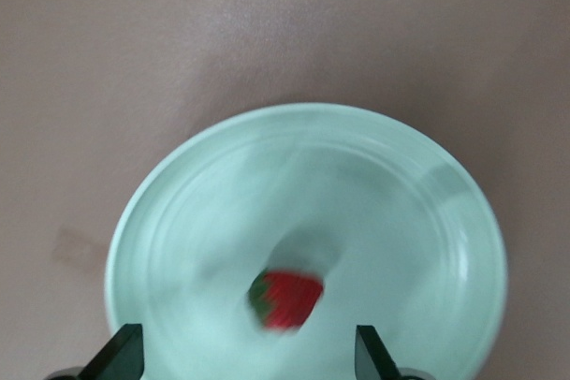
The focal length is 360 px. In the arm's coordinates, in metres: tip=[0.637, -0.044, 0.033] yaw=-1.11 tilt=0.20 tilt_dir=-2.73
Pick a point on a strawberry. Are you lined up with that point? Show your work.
Strawberry: at (284, 297)
Spot straight below the gripper: (252, 314)
Error right in the image ≈ 0.016 m
Error up in the image ≈ 0.010 m
Image right, in the arm's axes = (cos(yaw), sin(yaw)) = (cos(-1.11), sin(-1.11)) = (0.445, -0.896)
Image up, in the arm's axes = (-sin(yaw), cos(yaw)) = (0.896, 0.445)
Move = error right × image right + error up × image up = 0.016 × (0.445, -0.896) + 0.010 × (0.896, 0.445) = (0.016, -0.010) m
Target = tip + move = (0.637, -0.044) + (0.016, -0.010) = (0.653, -0.054) m
Distance to move = √(0.016² + (-0.010)²) = 0.019 m
Lined up (within 0.02 m)? 0.019 < 0.02, so yes
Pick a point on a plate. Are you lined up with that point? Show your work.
Plate: at (333, 191)
Spot straight below the gripper: (252, 314)
Error right in the image ≈ 0.042 m
Error up in the image ≈ 0.054 m
Image right, in the arm's axes = (cos(yaw), sin(yaw)) = (cos(-1.11), sin(-1.11)) = (0.445, -0.896)
Image up, in the arm's axes = (-sin(yaw), cos(yaw)) = (0.896, 0.445)
Move = error right × image right + error up × image up = 0.042 × (0.445, -0.896) + 0.054 × (0.896, 0.445) = (0.067, -0.014) m
Target = tip + move = (0.637, -0.044) + (0.067, -0.014) = (0.704, -0.058) m
Distance to move = √(0.067² + (-0.014)²) = 0.068 m
Lined up (within 0.02 m)? 0.068 ≥ 0.02, so no
